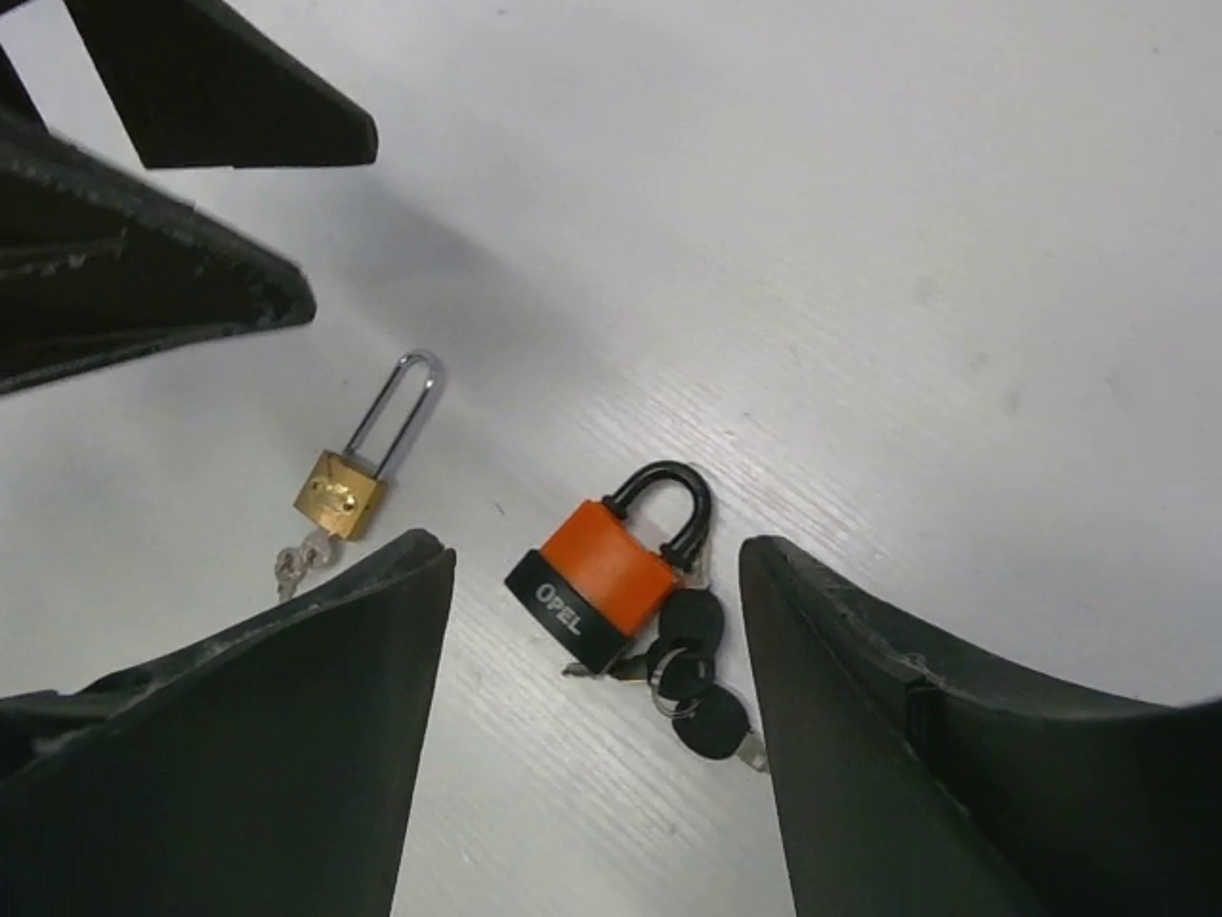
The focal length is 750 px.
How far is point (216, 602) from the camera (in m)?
0.31
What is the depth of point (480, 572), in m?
0.28
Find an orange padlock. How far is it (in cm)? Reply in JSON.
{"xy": [592, 583], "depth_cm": 24.5}
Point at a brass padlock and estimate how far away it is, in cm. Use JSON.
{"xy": [340, 495], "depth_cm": 28.9}
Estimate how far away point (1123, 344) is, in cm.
23.5
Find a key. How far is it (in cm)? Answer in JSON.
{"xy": [711, 725], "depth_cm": 24.0}
